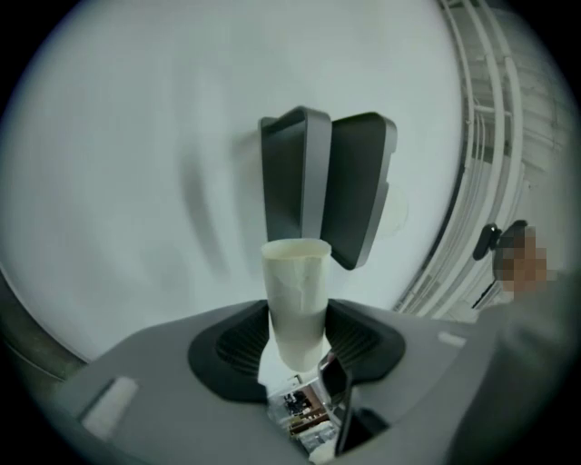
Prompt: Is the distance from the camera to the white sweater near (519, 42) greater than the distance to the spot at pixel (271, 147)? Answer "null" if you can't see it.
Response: null

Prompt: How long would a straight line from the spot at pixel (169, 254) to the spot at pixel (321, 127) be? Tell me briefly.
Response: Straight line: 20.7 centimeters.

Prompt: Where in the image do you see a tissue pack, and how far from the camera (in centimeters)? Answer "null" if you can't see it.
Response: null

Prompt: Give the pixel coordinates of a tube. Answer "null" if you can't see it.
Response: (297, 299)

